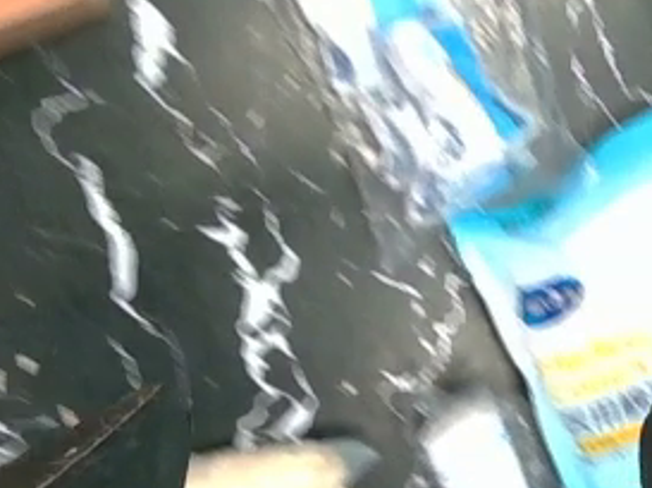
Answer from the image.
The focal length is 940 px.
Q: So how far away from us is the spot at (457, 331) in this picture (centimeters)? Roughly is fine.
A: 34 centimeters
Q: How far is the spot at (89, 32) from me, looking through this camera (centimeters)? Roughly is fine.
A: 32 centimeters
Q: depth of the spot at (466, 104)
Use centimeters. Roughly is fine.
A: 30 centimeters
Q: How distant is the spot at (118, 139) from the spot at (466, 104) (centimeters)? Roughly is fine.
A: 12 centimeters
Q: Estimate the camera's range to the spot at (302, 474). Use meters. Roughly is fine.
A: 0.32 meters
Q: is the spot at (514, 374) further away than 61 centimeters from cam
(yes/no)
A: No
